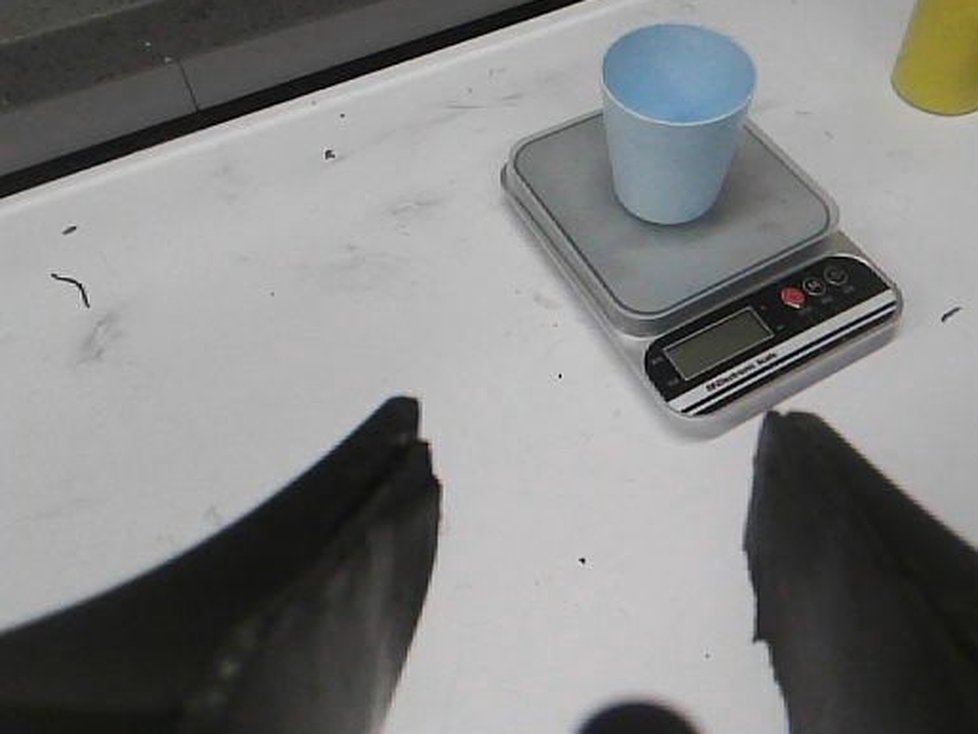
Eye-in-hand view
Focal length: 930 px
Which side edge, left or right, could the scale at x=733, y=307 reach with the shorter sideways trip? right
Which side of the frame, left or right, holds the cup? right
Which way should the cup slide to get farther from the centre of the photo, right or left? right
